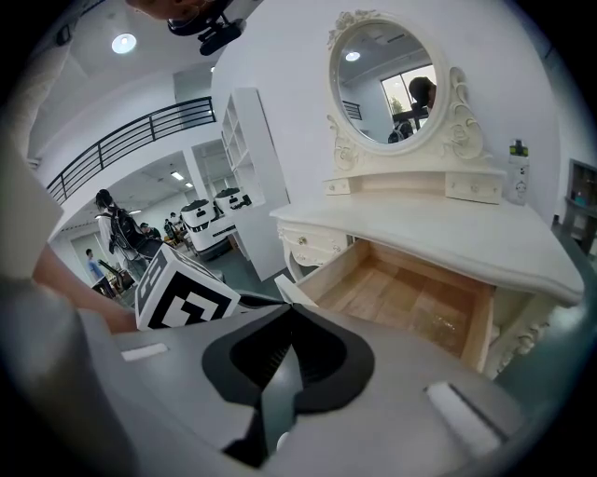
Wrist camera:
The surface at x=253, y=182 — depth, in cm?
About 176.4 centimeters.
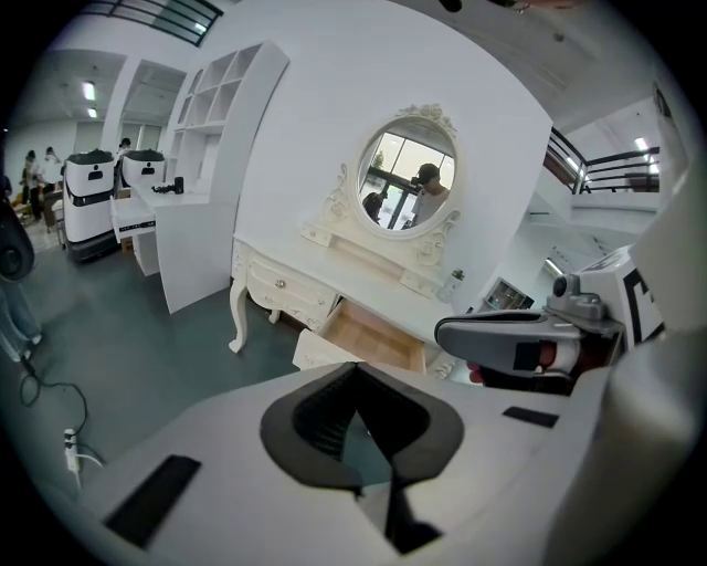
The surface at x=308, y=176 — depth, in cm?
About 81.0 centimeters.
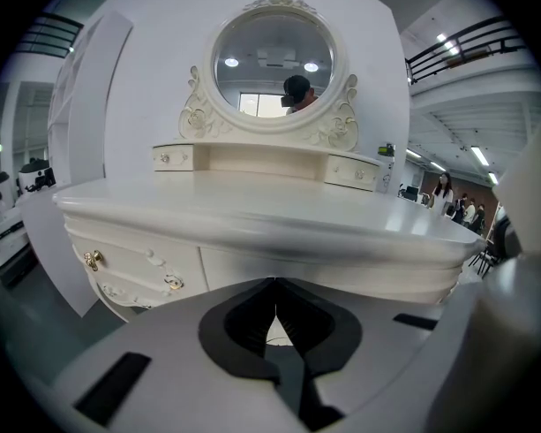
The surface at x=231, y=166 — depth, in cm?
About 43.3 centimeters.
